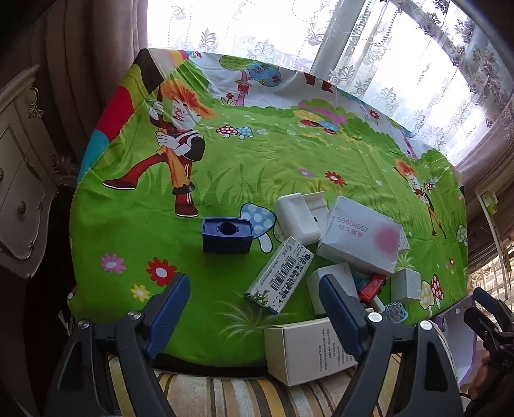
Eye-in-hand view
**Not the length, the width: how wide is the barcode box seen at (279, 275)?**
3.7 centimetres

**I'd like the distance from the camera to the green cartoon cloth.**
26.6 centimetres

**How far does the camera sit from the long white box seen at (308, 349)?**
12.4 centimetres

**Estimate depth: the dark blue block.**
19.2 centimetres

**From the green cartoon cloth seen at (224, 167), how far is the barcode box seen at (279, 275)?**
16.6 centimetres

